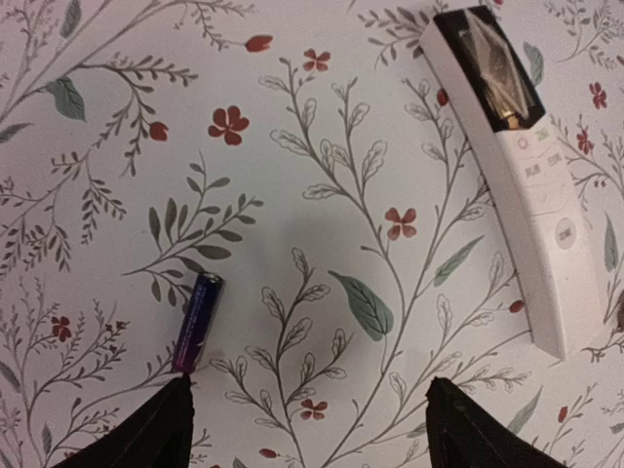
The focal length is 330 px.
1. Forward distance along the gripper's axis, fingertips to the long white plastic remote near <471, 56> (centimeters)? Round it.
Around 6 cm
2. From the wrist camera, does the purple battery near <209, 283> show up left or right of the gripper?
Left
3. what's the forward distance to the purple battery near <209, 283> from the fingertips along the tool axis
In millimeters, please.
Around 37 mm
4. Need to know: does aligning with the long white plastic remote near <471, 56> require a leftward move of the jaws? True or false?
False
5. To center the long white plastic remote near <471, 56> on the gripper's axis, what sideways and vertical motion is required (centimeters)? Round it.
6 cm right and 10 cm up
